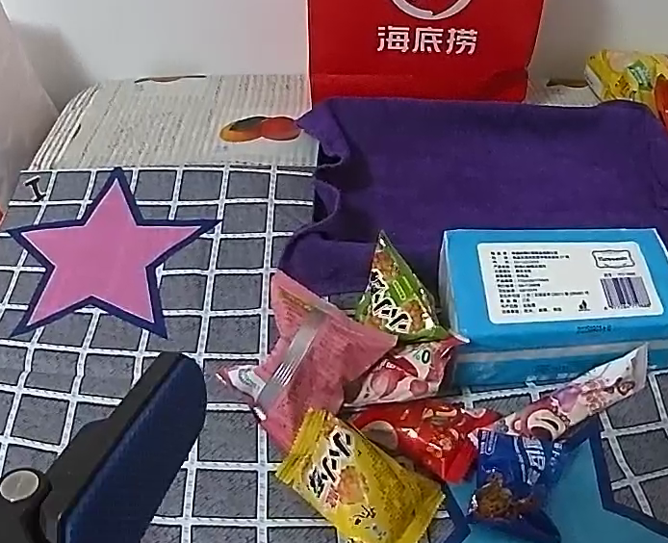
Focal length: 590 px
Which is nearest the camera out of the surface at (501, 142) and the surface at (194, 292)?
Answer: The surface at (194, 292)
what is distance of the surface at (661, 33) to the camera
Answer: Approx. 25.0 inches
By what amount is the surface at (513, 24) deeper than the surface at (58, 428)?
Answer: Approx. 6.5 inches
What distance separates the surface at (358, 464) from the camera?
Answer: Approx. 11.1 inches
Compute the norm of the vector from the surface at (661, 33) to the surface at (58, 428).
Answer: Approx. 30.8 inches
